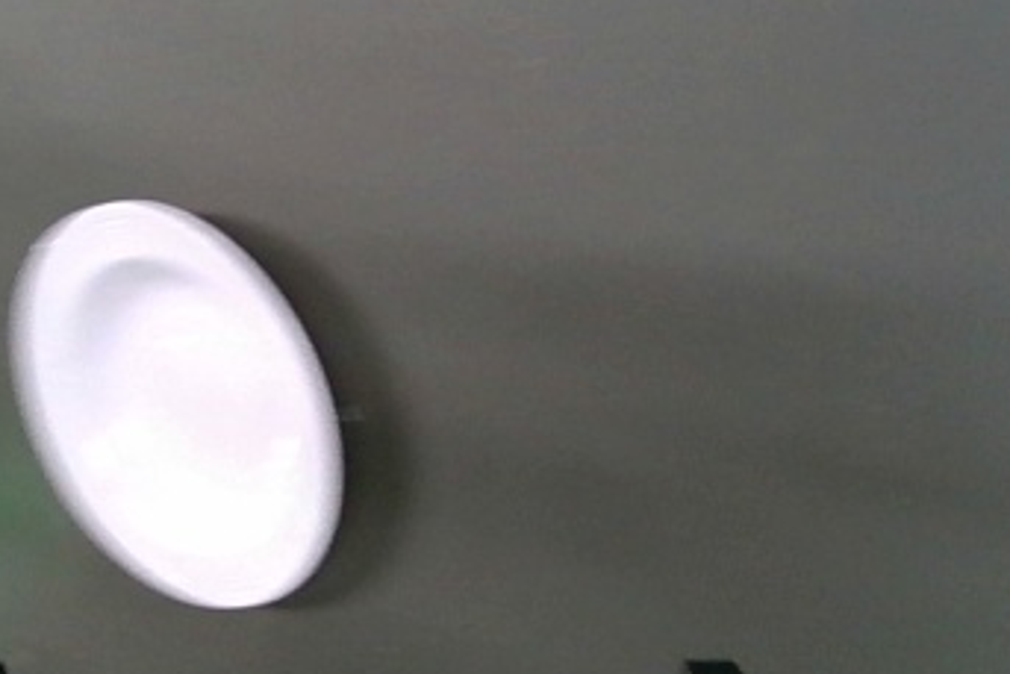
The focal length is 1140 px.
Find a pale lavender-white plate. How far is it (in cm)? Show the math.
Location: (178, 407)
Edges: (69, 215), (287, 596)
Apparent size = √((287 − 69)² + (596 − 215)²) = 439 px
True size ≈ 22.3 cm
Distance = focal length × true size ÷ apparent size = 1140 × 22.3 ÷ 439 = 57.9 cm
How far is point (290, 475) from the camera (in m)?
0.560
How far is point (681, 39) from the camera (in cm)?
40.8
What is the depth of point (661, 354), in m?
0.449
